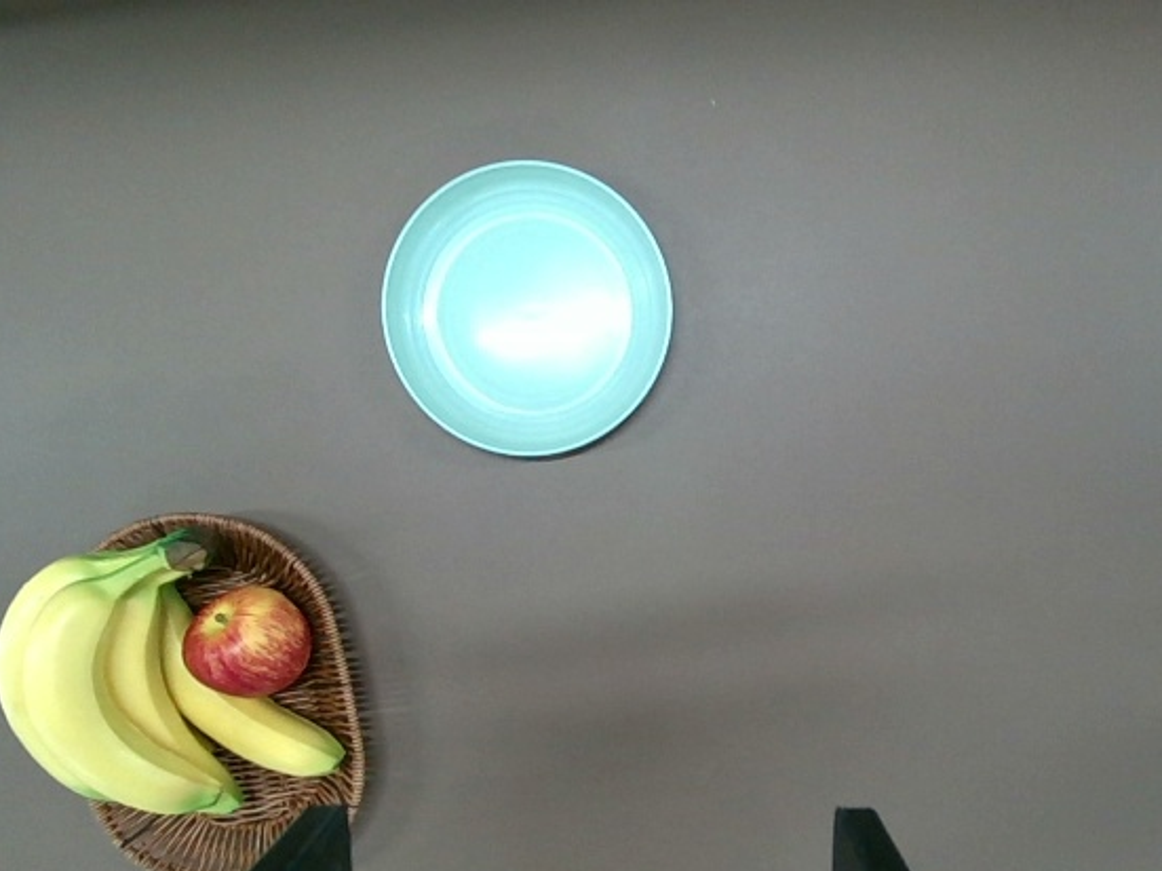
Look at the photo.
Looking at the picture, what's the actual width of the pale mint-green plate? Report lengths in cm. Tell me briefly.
I'd put it at 20cm.
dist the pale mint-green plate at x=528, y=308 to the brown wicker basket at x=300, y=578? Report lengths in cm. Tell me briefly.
They're about 25cm apart.
